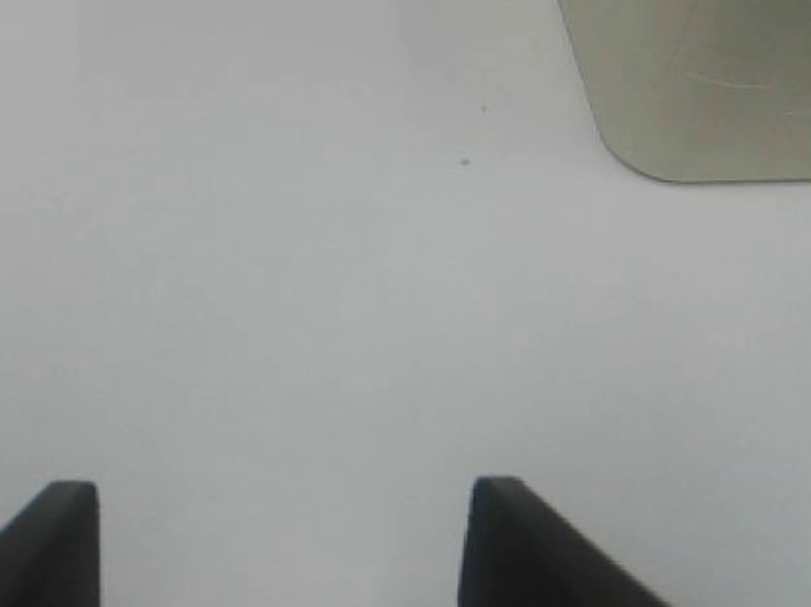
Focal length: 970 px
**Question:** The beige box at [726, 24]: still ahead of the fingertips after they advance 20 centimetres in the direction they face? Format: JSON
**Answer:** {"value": true}

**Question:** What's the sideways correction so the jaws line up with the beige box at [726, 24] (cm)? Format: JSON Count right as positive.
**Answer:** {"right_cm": 16.1}

